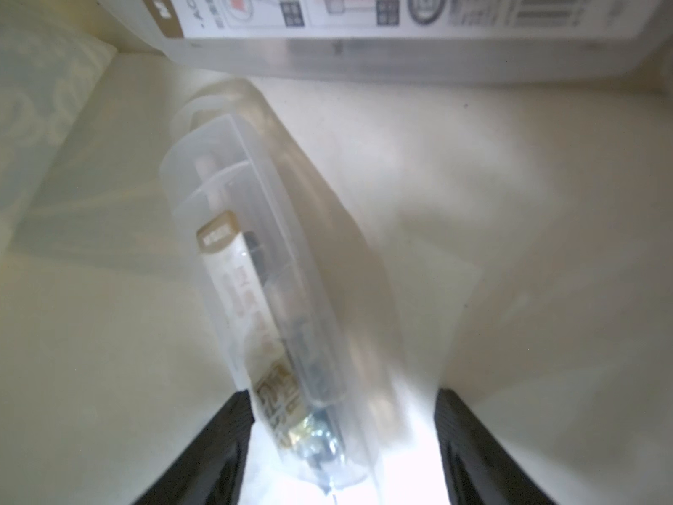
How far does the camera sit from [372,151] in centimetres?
8.6

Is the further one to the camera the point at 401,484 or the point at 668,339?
the point at 401,484

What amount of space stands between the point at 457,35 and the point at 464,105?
0.053 ft

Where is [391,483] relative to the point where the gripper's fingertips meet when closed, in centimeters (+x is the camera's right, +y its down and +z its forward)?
(2.0, 2.5, 0.3)

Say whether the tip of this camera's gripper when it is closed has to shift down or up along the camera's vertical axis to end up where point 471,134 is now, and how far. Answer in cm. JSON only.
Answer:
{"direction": "up", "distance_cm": 7.9}

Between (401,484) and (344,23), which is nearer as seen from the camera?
(344,23)

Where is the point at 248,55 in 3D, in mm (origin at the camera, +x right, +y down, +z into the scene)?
(-29, -60, 90)

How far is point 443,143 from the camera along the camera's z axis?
0.264 ft

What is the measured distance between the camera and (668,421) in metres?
0.074

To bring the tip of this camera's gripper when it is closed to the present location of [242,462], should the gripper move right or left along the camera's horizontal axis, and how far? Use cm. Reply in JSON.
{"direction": "left", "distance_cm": 2.9}

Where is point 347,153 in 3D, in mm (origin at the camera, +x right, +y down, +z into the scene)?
(3, -29, 88)

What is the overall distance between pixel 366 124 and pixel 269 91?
3.5cm

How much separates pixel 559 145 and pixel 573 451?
80 millimetres

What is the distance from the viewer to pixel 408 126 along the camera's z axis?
82 millimetres

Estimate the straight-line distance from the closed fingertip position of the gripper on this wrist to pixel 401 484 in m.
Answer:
0.034

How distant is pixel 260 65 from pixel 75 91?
0.281ft

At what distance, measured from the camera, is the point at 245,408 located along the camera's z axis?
9.3 cm

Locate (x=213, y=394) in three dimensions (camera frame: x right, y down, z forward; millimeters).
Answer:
(-49, 53, 114)

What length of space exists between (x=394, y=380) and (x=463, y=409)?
21mm

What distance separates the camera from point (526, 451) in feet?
0.282

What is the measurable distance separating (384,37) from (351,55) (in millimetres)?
10

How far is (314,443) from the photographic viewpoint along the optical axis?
3.48 inches

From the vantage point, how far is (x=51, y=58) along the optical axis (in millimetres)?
111

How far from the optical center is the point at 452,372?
0.291 ft
